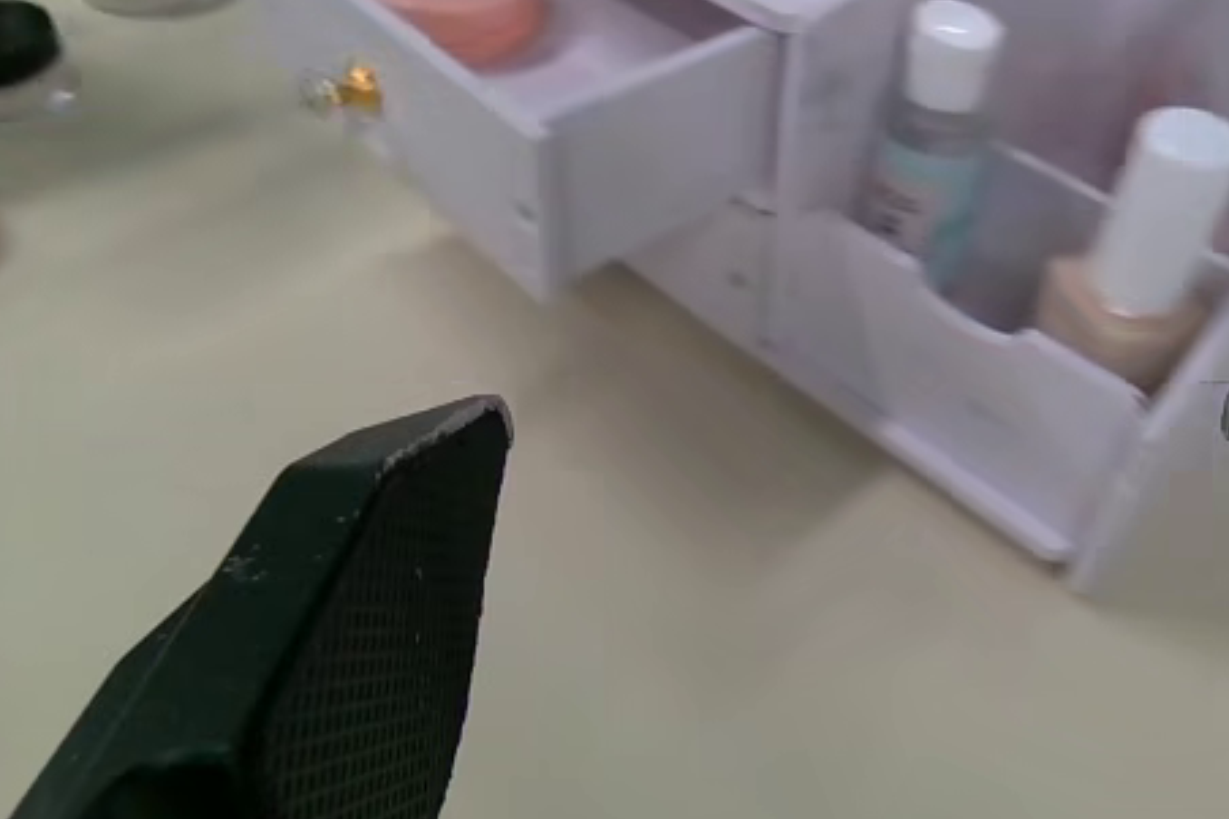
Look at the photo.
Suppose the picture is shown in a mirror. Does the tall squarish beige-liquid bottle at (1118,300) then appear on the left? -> yes
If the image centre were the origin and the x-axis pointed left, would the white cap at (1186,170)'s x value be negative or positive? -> negative
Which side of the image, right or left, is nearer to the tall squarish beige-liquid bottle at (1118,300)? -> right
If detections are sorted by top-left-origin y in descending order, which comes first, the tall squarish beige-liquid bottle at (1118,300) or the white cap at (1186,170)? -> the tall squarish beige-liquid bottle
